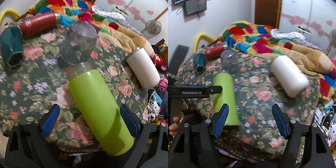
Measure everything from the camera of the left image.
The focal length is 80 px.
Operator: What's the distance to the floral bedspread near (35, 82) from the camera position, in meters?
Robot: 0.142 m
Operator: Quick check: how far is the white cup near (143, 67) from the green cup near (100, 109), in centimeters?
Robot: 20.0 cm
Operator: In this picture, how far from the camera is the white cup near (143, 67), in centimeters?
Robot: 18.9 cm
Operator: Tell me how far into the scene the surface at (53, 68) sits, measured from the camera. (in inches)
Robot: 6.5 in
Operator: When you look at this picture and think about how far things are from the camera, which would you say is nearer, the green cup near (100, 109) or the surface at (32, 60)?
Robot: the green cup near (100, 109)
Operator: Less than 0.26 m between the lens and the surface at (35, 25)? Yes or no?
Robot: yes
